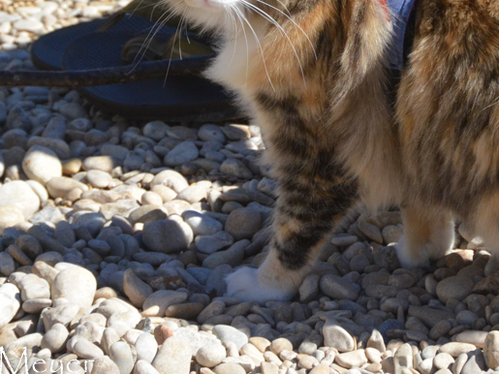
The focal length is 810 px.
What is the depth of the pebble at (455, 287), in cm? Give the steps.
Edges: (436, 290), (473, 286)
Actual size ≈ 10.6 cm
Size in the image = √((473 - 436)² + (290 - 286)²) = 37 px
Distance = focal length × actual size / size in the image = 810 × 10.6 / 37 = 232.1 cm
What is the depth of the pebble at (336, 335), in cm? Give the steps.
Edges: (322, 330), (355, 344)
Actual size ≈ 9.2 cm
Size in the image = √((355 - 322)² + (344 - 330)²) = 36 px
Distance = focal length × actual size / size in the image = 810 × 9.2 / 36 = 207.0 cm
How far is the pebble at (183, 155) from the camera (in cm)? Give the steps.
Edges: (163, 160), (197, 149)
Actual size ≈ 13.2 cm
Size in the image = √((197 - 163)² + (160 - 149)²) = 36 px
Distance = focal length × actual size / size in the image = 810 × 13.2 / 36 = 297.0 cm
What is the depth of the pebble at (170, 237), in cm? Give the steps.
Edges: (142, 240), (193, 233)
Actual size ≈ 16.0 cm
Size in the image = √((193 - 142)² + (240 - 233)²) = 51 px
Distance = focal length × actual size / size in the image = 810 × 16.0 / 51 = 254.1 cm
